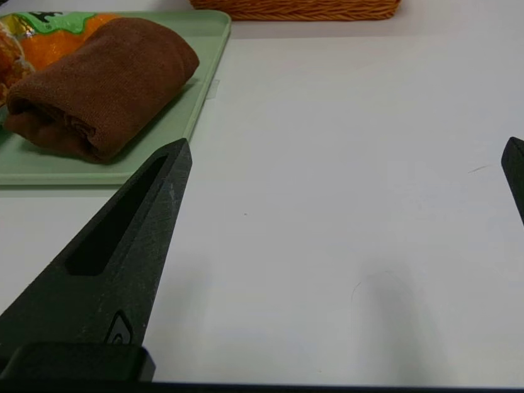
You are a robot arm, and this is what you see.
Is the width of the brown towel at (84, 104) greater than 16 centimeters? (yes/no) -> No
which way would the brown towel at (84, 104) have to go, left or right, to be in the middle of the frame horizontally? -> Right
